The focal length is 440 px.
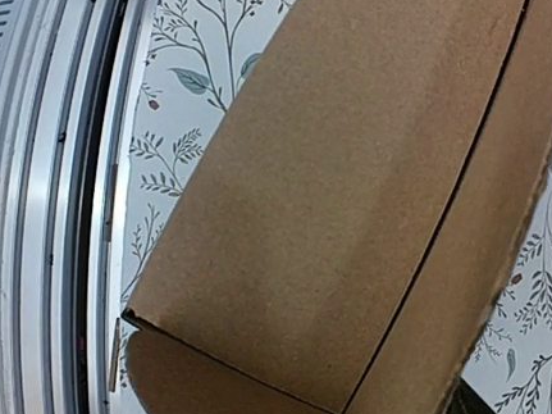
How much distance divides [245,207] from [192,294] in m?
0.03

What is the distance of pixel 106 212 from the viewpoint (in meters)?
0.31

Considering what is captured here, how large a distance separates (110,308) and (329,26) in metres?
0.27

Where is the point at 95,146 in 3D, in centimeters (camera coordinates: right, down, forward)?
(-14.1, -4.4, 31.8)

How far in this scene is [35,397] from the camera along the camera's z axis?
285mm

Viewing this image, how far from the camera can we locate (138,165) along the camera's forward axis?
11.67 inches

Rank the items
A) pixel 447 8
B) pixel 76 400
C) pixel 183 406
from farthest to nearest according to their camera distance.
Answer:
pixel 76 400 → pixel 447 8 → pixel 183 406

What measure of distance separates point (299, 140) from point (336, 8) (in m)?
0.04

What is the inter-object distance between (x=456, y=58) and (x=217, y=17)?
0.23 meters

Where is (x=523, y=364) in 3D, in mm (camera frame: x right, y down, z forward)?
(175, 119, 268)

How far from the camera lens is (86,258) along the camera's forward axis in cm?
31.2

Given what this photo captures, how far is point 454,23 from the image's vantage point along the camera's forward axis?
4.52 inches

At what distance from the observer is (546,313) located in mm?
271

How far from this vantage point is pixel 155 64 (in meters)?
0.30

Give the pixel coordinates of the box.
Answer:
(360, 189)

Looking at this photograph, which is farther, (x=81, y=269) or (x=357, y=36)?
(x=81, y=269)

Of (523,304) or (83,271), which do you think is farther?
(83,271)

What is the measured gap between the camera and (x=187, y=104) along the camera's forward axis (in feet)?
0.98
